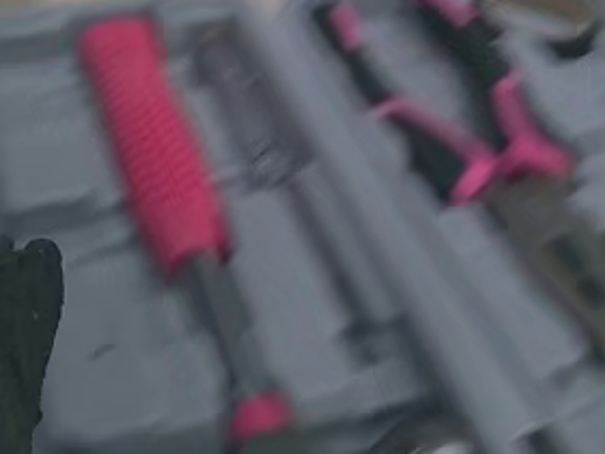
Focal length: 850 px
How far does the point at (227, 158) lie from the point of view of this shot? No need to be exact.
23 centimetres.
Need to know if the point at (175, 201) is further from the camera than the point at (93, 328).
Yes.
depth from camera for the point at (158, 300)
No need to be exact.
19 centimetres.
Check whether the distance from the camera to the point at (5, 33) exceeds 10 centimetres.
Yes.
Can you tell how far the point at (192, 24) is from the camera? No need to be exact.
27 centimetres.
